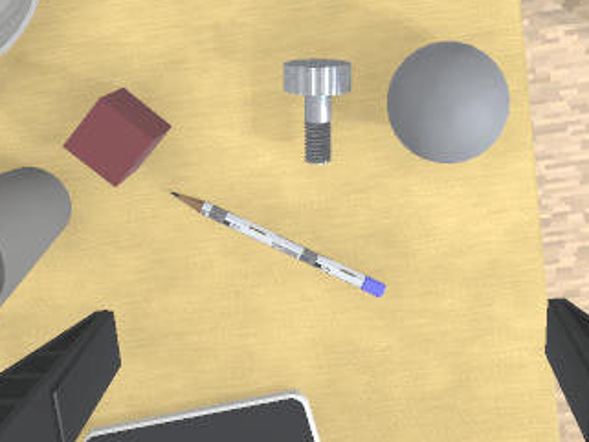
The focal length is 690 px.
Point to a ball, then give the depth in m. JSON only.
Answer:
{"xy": [448, 101], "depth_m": 0.333}

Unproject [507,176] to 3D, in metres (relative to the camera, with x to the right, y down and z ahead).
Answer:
(0.131, -0.027, 0.409)

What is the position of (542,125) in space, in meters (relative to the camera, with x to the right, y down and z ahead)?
(0.390, -0.150, 1.039)

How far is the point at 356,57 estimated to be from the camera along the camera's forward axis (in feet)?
1.30

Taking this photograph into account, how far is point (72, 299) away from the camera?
473 millimetres

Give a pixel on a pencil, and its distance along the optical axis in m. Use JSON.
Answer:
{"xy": [285, 244], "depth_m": 0.433}

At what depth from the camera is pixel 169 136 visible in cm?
42.6

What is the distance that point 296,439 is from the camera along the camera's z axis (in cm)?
48.2

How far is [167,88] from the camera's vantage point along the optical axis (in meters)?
0.41

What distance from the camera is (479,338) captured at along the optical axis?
0.45 m

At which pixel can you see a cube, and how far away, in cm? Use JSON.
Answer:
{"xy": [116, 136], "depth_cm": 39.1}

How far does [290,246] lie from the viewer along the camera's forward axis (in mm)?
433

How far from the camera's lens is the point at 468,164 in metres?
0.41

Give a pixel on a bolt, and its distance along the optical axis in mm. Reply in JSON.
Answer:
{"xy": [318, 99], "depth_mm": 380}
